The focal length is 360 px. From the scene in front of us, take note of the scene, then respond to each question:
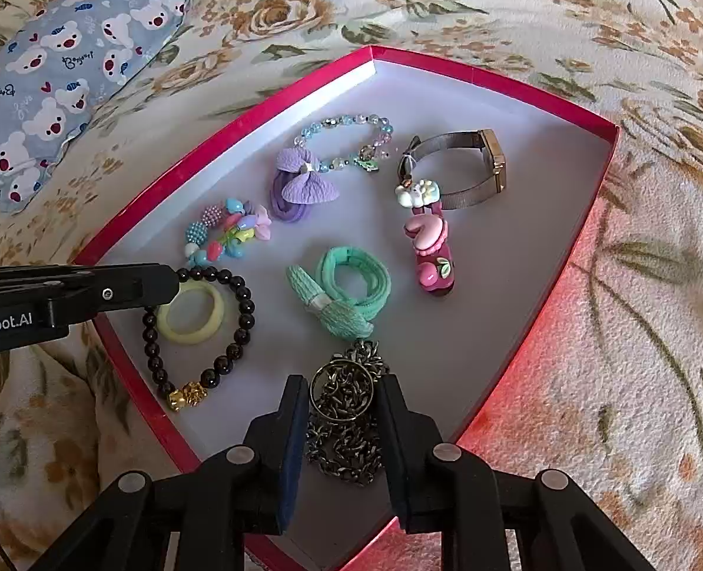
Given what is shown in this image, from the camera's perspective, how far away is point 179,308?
170mm

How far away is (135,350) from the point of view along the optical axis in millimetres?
159

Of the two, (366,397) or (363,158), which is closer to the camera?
(366,397)

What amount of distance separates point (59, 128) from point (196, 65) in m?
0.245

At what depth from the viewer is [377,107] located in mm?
250

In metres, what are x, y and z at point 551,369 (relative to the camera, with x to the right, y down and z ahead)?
(0.079, 0.033, 0.125)

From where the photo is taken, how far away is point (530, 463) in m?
0.105

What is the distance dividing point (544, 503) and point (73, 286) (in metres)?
0.162

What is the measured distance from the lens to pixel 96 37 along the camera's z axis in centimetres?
38.7

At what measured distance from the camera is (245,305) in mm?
162

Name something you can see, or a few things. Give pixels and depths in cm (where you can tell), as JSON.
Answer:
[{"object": "dark metal chain", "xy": [348, 452]}, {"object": "black round-bead bracelet", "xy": [236, 337]}, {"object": "shallow red-rimmed white cardboard tray", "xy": [502, 301], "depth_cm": 14.6}]

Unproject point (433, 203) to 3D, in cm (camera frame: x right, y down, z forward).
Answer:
(3.9, -3.9, 16.8)

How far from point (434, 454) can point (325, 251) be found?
4.71 inches

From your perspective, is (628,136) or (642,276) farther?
(628,136)

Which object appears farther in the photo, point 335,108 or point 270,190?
point 335,108

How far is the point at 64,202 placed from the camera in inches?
12.69

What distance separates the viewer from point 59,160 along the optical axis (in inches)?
16.18

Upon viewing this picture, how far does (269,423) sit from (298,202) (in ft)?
0.402
